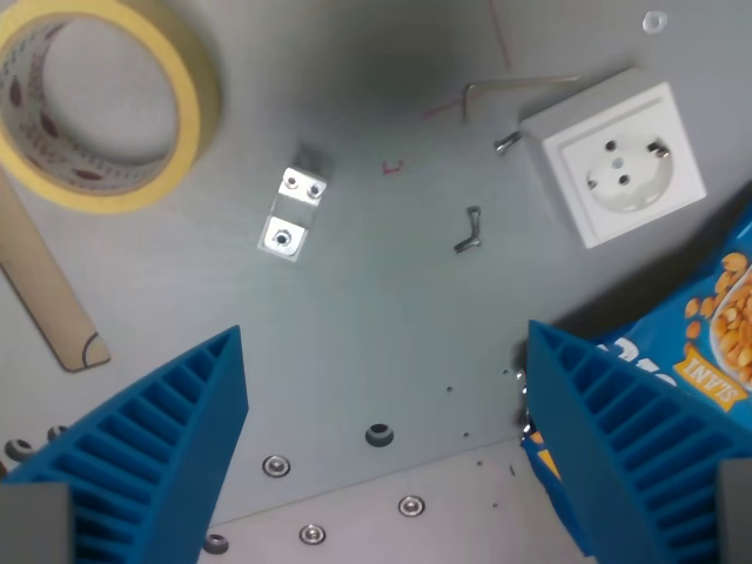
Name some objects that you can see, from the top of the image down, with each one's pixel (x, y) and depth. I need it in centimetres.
white plastic washer: [653, 21], 35.7 cm
yellow masking tape roll: [33, 148], 34.2 cm
white power socket: [618, 152], 35.0 cm
small metal bracket: [290, 219], 37.0 cm
small metal screw: [282, 237], 37.6 cm
blue peanut snack bag: [698, 341], 39.0 cm
small metal screw: [274, 465], 46.9 cm
small metal screw: [410, 505], 48.3 cm
small metal screw: [311, 534], 49.0 cm
small metal screw: [215, 544], 49.2 cm

